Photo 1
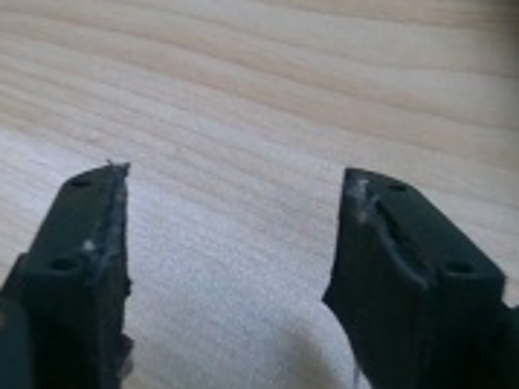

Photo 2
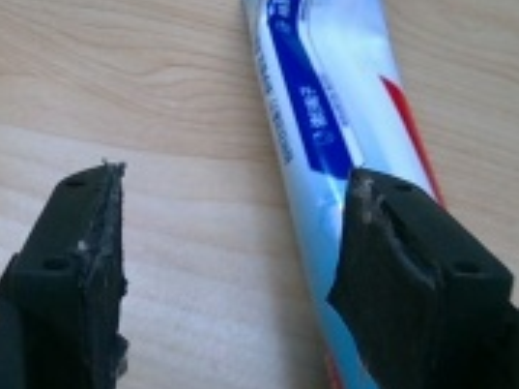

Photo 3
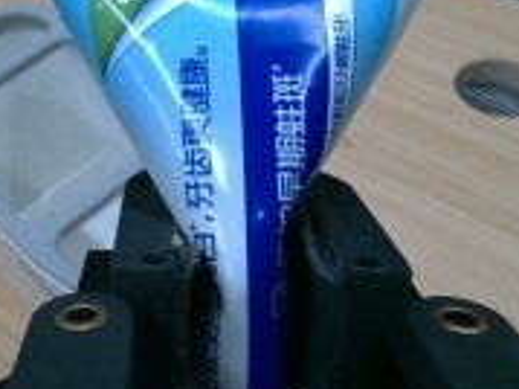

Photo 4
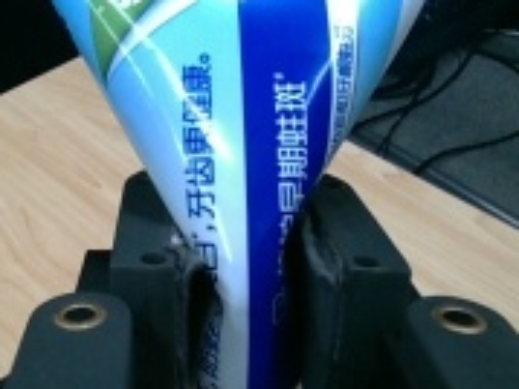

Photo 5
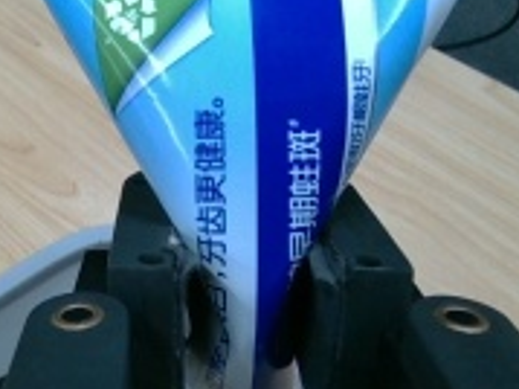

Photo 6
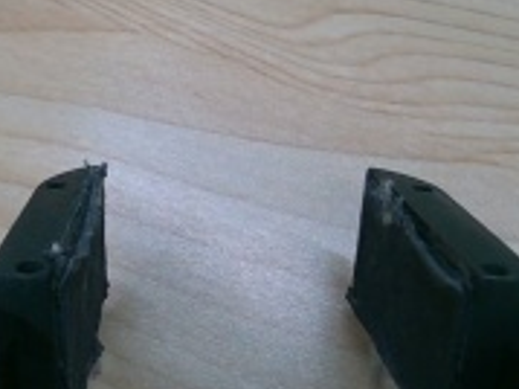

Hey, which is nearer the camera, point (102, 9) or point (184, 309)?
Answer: Point (184, 309)
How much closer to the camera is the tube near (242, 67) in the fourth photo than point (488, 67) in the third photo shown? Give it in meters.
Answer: 0.322 m
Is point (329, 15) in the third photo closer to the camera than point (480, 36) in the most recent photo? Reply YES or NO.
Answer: YES
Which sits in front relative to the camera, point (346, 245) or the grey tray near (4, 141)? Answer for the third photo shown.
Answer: Point (346, 245)
